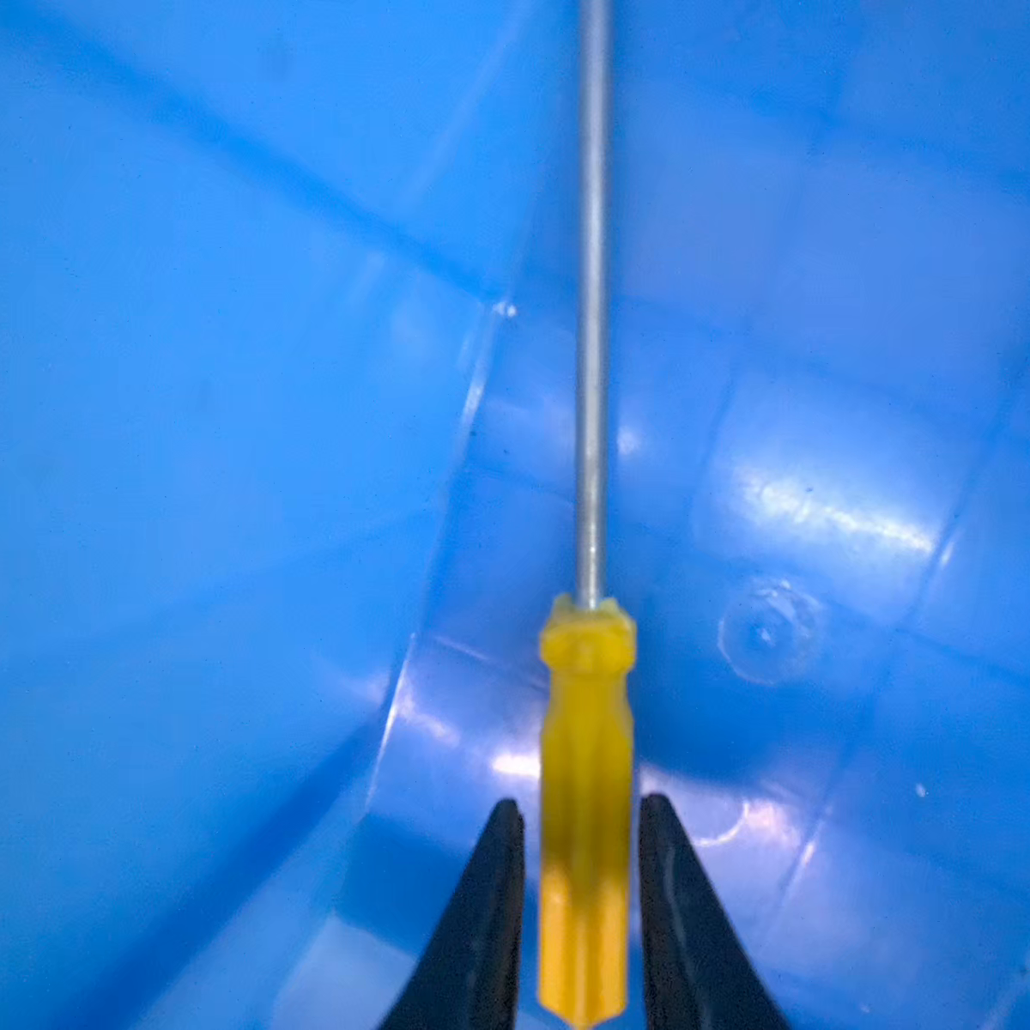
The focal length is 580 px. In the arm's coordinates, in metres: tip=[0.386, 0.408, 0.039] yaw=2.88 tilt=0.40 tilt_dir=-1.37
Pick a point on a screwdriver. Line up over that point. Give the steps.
Screwdriver: at (596, 967)
Where the gripper would land: (552, 827)
Error right in the picture ≈ 0.008 m
Error up in the picture ≈ -0.019 m
Picture right, in the arm's axes = (cos(yaw), sin(yaw)) = (cos(2.88), sin(2.88)) = (-0.966, 0.259)
Picture up, in the arm's axes = (-sin(yaw), cos(yaw)) = (-0.259, -0.966)
Move = error right * picture right + error up * picture up = 0.008 * (-0.966, 0.259) + (-0.019) * (-0.259, -0.966) = (-0.003, 0.020) m
New position = tip + move = (0.386, 0.408) + (-0.003, 0.020) = (0.383, 0.428) m
Distance to move = sqrt((-0.003)^2 + 0.020^2) = 0.02022 m
Lined up already (within 0.02 m)? 0.02022 >= 0.02, so no
